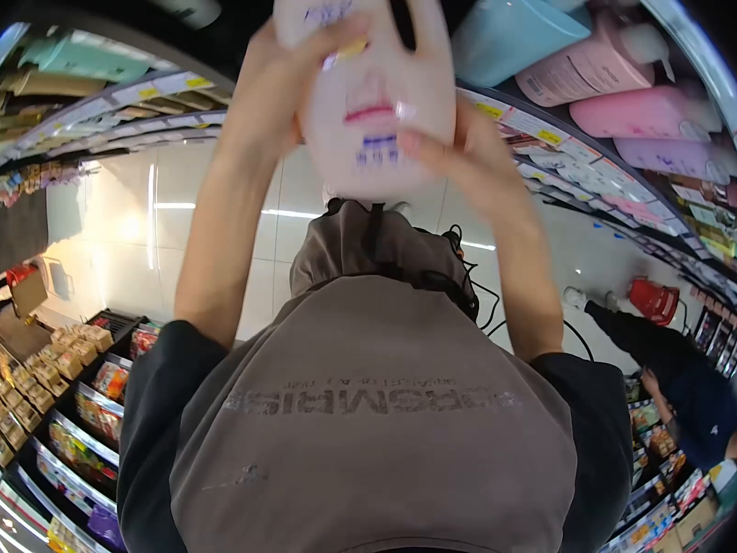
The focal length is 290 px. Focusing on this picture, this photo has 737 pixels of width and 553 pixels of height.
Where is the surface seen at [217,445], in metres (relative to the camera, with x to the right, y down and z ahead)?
(-0.097, 0.108, 0.141)

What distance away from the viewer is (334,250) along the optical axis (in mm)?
432

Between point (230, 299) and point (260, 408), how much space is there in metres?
0.128

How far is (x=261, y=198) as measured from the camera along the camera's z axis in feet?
0.731

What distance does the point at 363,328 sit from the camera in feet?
0.876

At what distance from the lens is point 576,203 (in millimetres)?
892

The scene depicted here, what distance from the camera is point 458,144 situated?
0.655 feet

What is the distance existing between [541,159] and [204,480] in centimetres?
80.3

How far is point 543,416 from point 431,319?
154 millimetres

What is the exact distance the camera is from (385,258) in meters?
0.394

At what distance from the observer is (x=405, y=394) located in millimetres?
205

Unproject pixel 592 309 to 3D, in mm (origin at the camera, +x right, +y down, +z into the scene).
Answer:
(1444, 181, 1395)

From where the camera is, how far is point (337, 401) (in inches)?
7.58

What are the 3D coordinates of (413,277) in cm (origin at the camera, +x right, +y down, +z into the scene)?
(6.1, 0.0, 38.8)

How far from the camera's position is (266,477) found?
131 millimetres
